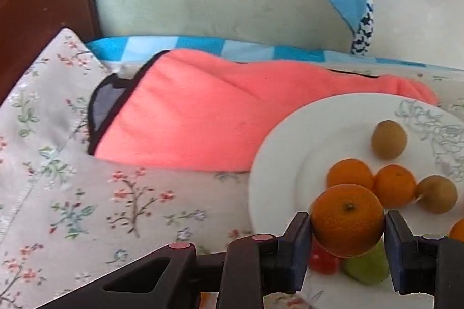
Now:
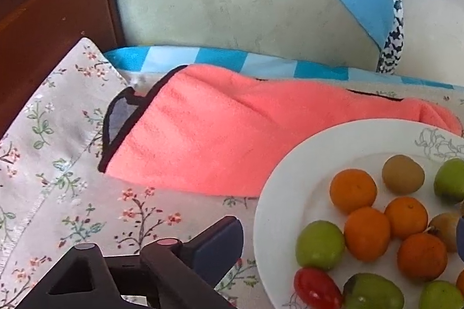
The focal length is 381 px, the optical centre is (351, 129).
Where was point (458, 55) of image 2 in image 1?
[422, 45]
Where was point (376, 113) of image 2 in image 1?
[355, 89]
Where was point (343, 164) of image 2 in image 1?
[328, 136]
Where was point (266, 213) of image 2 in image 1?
[259, 186]
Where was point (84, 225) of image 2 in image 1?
[74, 209]
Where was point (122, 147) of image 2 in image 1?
[111, 128]
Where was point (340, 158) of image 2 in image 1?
[325, 129]
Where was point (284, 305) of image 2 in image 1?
hidden
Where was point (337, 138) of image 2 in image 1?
[322, 112]
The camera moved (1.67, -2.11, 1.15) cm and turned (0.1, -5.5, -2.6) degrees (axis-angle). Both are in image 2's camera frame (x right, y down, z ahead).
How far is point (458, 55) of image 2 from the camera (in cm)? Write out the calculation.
Match in image 1: (422, 45)
Lens distortion: small
Without the rotation = (422, 45) rotated by (-0.1, 5.5, 2.6) degrees = (464, 48)
Shift in y = 48 - 55 = -7 px, too small to triangulate
Depth by eye ~ 105.9 cm
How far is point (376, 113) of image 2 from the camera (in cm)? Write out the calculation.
Match in image 1: (355, 89)
Lens distortion: small
Without the rotation = (355, 89) rotated by (-0.1, 5.5, 2.6) degrees = (394, 90)
Shift in y = 90 - 113 = -23 px
Pixels from centre = 90 - 129 = -39 px
Depth = (focal length * move down - pixels from centre * move ahead) / shift = (381 * (-2.11) - (-39) * 1.15) / (-23) = (-803.91 - (-44.85)) / (-23) = -759.06 / (-23) = 33.0 cm
